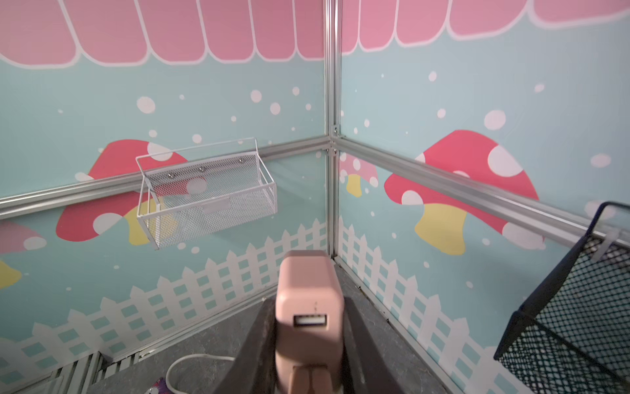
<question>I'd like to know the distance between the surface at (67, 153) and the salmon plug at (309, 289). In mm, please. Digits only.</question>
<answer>572</answer>
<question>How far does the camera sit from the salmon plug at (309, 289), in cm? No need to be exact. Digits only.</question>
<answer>8</answer>
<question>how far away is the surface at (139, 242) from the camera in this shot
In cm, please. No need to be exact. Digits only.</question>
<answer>53</answer>
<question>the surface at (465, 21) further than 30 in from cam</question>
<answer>No</answer>
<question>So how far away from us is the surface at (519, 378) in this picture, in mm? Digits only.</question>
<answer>217</answer>
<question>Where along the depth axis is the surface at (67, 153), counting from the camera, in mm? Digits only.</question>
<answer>412</answer>
